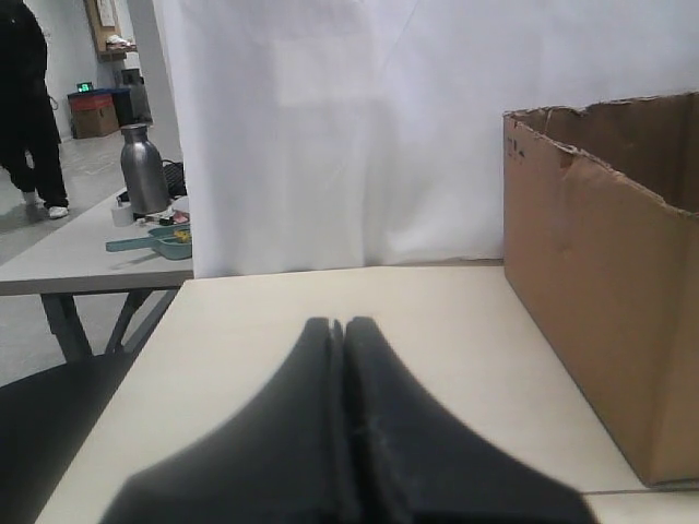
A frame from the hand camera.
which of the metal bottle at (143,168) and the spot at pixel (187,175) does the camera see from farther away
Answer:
metal bottle at (143,168)
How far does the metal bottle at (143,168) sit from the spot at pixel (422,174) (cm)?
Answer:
64.3
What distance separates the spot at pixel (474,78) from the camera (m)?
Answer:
0.608
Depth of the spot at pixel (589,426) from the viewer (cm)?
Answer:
40.3
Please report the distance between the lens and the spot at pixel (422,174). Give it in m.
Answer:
0.659
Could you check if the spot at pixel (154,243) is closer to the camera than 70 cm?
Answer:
No
